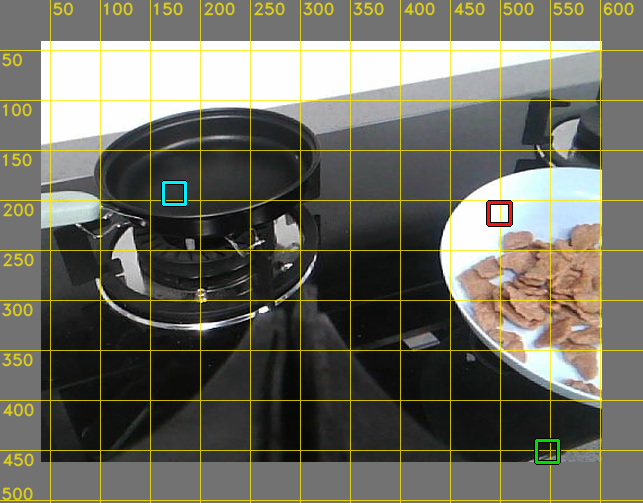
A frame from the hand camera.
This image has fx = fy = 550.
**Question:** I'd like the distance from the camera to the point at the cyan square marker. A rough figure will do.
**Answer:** 42 centimetres.

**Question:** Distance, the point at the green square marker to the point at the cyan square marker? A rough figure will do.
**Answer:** 30 centimetres.

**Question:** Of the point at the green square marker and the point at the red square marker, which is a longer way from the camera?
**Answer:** The point at the red square marker.

